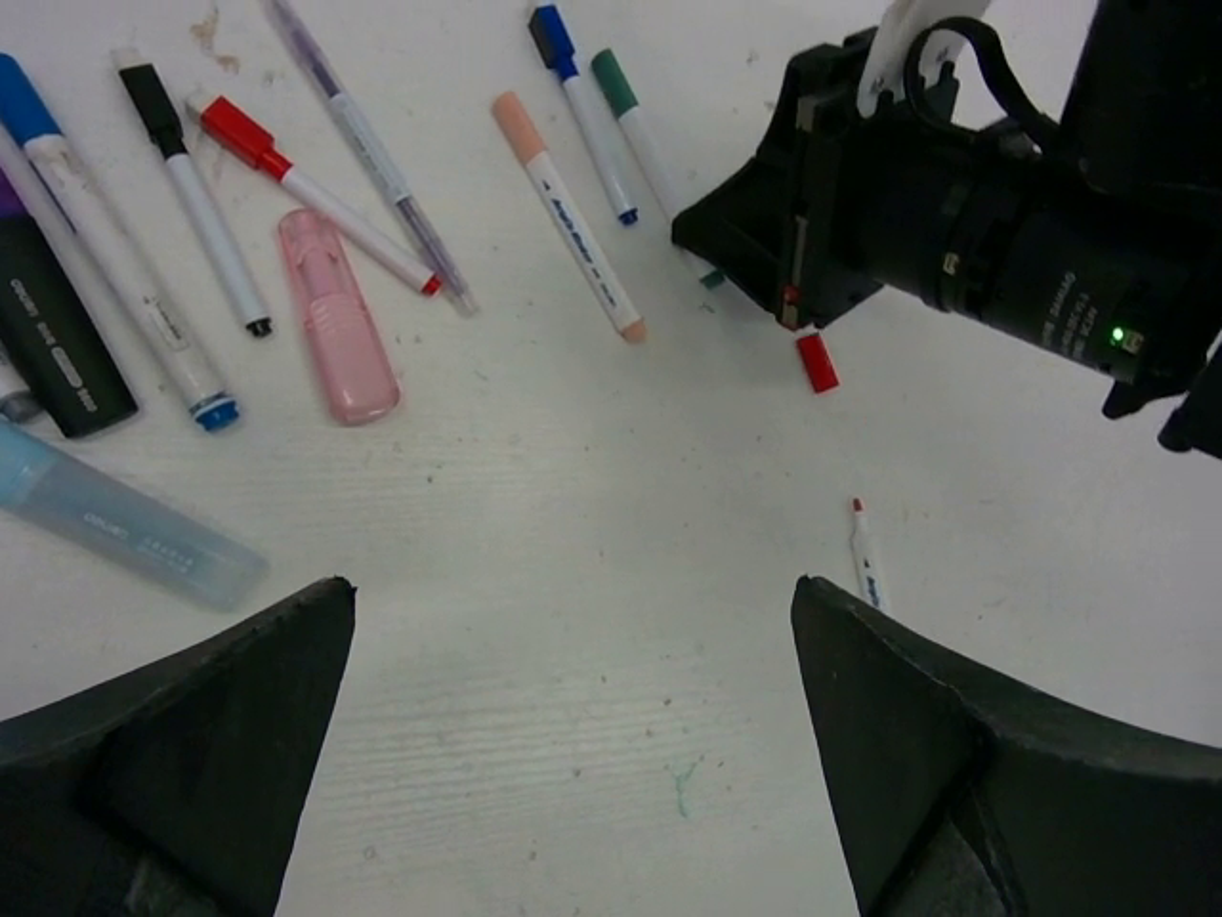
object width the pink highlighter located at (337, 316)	0.026 m.
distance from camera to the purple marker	0.248 m.
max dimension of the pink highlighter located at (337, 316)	0.087 m.
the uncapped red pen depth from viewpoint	0.387 m.
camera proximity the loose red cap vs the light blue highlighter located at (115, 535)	The light blue highlighter.
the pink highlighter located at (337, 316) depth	0.286 m.
